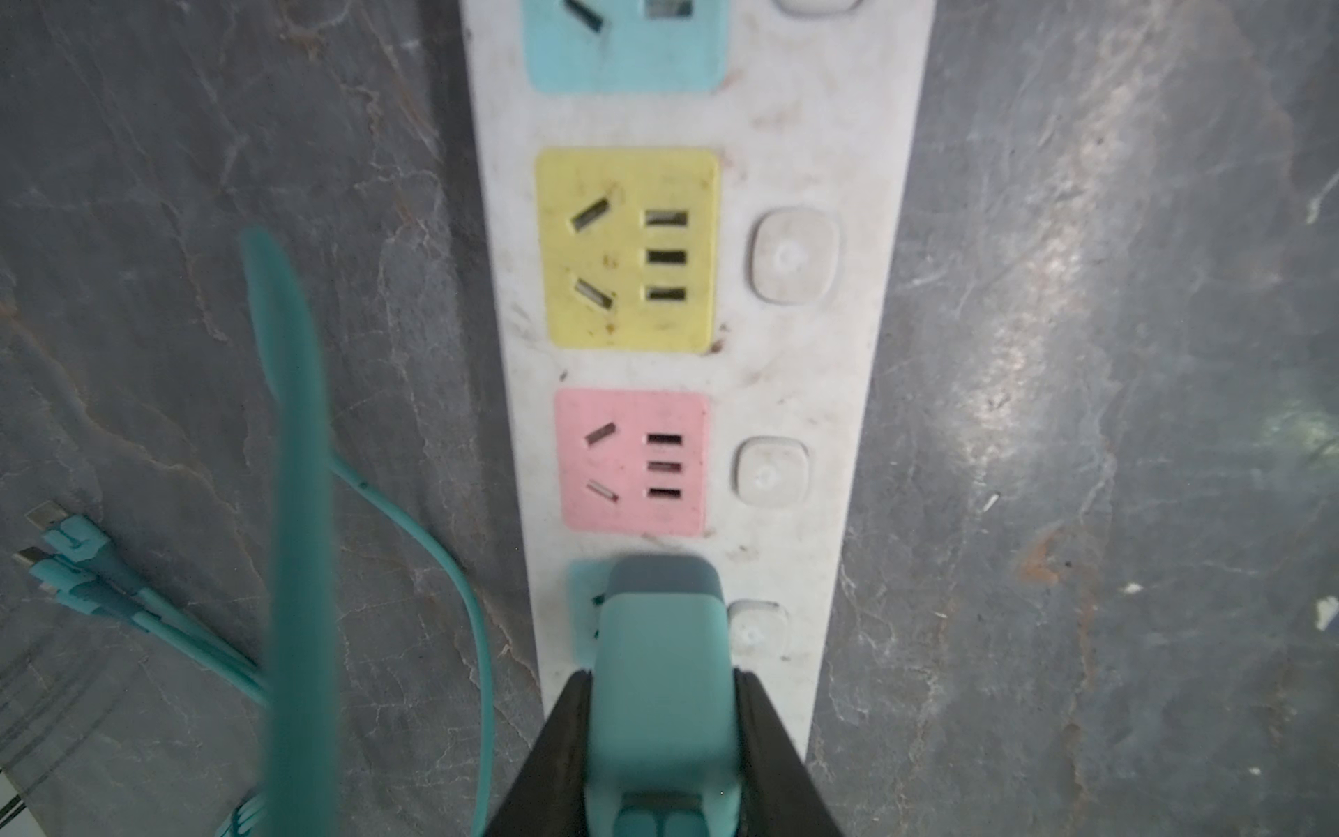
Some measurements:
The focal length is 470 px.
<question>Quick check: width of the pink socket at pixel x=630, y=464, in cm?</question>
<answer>3.3 centimeters</answer>
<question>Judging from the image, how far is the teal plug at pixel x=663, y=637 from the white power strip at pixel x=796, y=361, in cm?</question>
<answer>5.7 centimeters</answer>
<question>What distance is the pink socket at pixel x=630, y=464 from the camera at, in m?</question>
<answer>0.105 meters</answer>
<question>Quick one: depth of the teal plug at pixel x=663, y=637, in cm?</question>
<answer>9.0 centimeters</answer>
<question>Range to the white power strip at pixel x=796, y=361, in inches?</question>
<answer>3.7 inches</answer>
